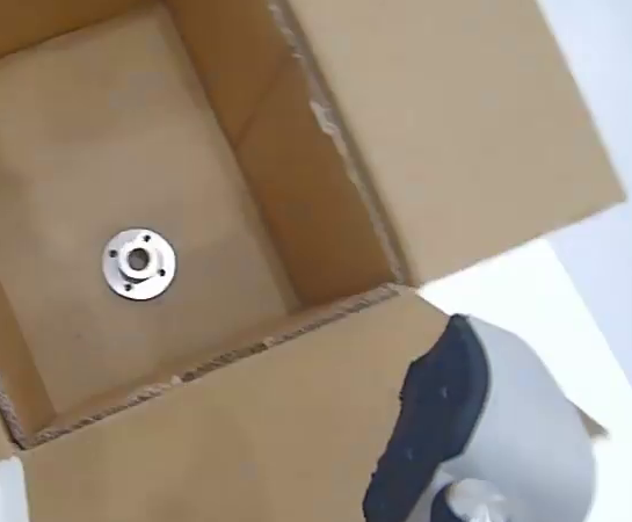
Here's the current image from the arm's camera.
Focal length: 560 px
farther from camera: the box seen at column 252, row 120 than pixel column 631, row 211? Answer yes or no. No
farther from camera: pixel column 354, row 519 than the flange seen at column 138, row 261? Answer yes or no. No
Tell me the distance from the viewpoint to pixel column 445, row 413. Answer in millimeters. 95 mm
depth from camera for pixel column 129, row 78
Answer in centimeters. 45.3 cm
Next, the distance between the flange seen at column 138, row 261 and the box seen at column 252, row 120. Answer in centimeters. 13.7 cm
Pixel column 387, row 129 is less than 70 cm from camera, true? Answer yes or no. Yes
